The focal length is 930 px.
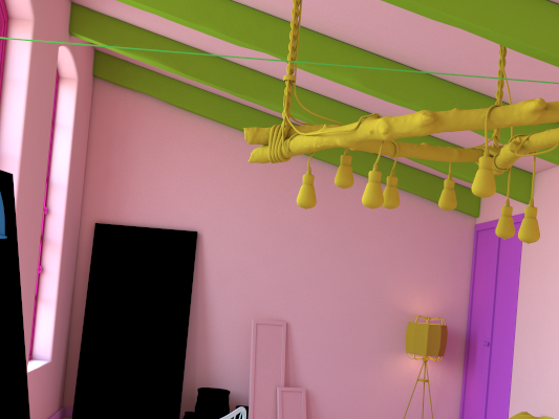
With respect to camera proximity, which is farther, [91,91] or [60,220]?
[91,91]

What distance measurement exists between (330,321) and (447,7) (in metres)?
6.00

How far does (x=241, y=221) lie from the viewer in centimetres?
1055

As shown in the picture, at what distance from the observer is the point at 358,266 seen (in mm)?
10606

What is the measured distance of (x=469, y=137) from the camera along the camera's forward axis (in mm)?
8454

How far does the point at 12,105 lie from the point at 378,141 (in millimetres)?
3390

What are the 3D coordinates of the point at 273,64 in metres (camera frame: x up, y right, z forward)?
(1.29, -0.06, 8.36)

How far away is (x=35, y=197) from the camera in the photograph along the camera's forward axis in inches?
305

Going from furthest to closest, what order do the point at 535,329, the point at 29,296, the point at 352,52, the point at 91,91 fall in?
the point at 91,91 → the point at 535,329 → the point at 29,296 → the point at 352,52

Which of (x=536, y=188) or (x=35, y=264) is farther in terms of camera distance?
(x=536, y=188)

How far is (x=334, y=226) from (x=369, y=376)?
175cm

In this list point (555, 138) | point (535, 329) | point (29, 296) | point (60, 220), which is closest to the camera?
point (555, 138)

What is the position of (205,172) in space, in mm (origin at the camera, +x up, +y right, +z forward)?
(419, -846, 10567)

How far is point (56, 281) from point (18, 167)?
2477mm

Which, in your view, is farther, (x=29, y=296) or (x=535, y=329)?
(x=535, y=329)

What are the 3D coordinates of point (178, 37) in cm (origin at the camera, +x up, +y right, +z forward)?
(158, -93, 860)

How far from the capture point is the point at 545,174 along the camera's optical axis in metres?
8.61

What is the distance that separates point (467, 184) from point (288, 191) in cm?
200

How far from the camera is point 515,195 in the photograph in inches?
350

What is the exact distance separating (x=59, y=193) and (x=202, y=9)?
3.23m

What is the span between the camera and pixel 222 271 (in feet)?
34.4

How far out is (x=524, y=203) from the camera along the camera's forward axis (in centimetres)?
903

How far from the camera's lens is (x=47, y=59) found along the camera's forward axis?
7.81 m
